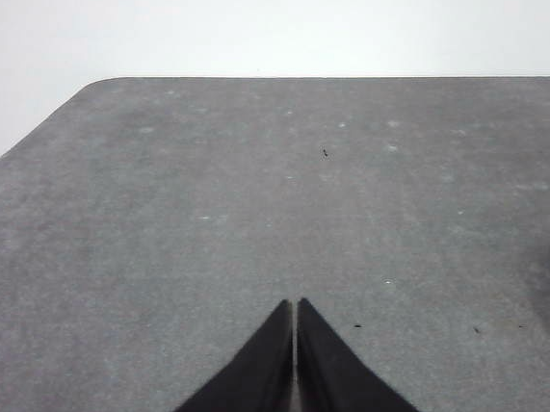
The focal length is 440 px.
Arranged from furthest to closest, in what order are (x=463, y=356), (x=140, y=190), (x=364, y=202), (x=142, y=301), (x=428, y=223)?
(x=140, y=190)
(x=364, y=202)
(x=428, y=223)
(x=142, y=301)
(x=463, y=356)

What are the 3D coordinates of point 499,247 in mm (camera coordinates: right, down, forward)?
(175, 33, 335)

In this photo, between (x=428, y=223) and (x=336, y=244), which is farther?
(x=428, y=223)

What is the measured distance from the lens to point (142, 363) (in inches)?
10.00

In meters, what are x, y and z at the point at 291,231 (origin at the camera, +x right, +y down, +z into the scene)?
(0.013, 0.021, 0.358)

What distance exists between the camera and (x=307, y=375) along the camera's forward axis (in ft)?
0.318

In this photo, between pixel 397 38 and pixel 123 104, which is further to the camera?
pixel 397 38

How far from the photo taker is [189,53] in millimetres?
698

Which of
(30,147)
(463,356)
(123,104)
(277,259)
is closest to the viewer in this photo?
(463,356)

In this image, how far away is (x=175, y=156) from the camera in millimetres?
479

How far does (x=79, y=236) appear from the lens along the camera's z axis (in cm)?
35.9

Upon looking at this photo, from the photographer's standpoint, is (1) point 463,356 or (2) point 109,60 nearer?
(1) point 463,356

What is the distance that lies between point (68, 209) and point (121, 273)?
113mm

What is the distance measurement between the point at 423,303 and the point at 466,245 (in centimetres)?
8.0

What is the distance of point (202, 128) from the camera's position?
1.785 ft

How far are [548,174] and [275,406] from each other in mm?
446

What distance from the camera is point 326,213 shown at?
1.246 feet

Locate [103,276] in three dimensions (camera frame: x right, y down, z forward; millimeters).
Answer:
(-121, 50, 318)

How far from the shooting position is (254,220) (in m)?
0.372

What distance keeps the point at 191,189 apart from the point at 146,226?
0.219 ft

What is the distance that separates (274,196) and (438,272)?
16.2 centimetres

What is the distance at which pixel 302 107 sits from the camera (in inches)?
23.73

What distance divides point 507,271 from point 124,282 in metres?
0.273
